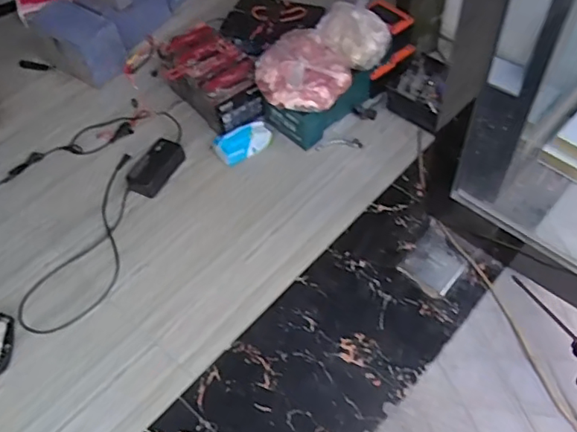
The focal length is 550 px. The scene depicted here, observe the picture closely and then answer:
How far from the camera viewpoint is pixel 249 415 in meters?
1.19

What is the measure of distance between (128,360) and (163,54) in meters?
0.91

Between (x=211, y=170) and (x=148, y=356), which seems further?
(x=211, y=170)

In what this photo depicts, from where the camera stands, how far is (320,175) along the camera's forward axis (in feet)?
5.23

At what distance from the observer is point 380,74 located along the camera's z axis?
1.72 metres

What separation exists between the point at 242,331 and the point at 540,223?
0.88 m

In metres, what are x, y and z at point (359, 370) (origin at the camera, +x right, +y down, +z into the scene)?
(0.164, 0.353, 1.228)

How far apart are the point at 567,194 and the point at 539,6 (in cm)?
73.2

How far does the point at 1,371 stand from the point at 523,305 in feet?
4.04

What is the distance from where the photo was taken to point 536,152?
156.0 centimetres

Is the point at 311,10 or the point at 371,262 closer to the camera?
the point at 371,262

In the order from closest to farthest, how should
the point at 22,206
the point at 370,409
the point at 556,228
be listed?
the point at 370,409
the point at 556,228
the point at 22,206

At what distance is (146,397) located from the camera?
121.5cm

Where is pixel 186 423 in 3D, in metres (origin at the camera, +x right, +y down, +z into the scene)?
(-0.217, 0.446, 1.189)

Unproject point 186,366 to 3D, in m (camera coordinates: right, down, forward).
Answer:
(-0.228, 0.342, 1.253)

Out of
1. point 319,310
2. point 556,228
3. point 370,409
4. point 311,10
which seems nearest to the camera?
point 370,409

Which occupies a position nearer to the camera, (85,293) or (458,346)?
(458,346)

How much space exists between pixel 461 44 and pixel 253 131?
85.5 cm

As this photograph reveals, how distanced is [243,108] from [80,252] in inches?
24.31

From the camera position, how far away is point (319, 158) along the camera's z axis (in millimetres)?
1628

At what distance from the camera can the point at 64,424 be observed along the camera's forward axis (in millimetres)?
1201

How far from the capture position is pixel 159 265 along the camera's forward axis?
1434 mm

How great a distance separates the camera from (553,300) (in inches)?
51.65
